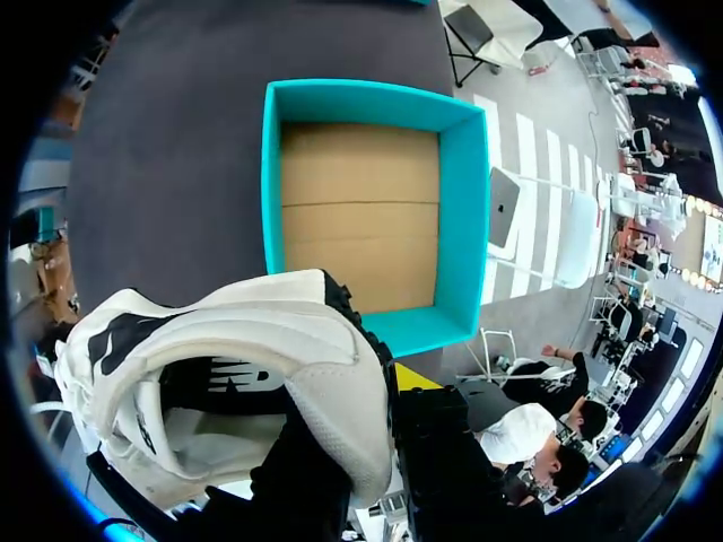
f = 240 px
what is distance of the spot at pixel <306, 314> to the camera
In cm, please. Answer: ~9.2 cm.
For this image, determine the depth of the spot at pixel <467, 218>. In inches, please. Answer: ~14.0 in.
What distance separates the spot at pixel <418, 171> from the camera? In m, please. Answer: ~0.399 m.
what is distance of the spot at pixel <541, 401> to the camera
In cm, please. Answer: ~96.7 cm.
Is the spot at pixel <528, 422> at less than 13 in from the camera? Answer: No.
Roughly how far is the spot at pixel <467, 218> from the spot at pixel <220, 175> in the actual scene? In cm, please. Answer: ~41.6 cm.
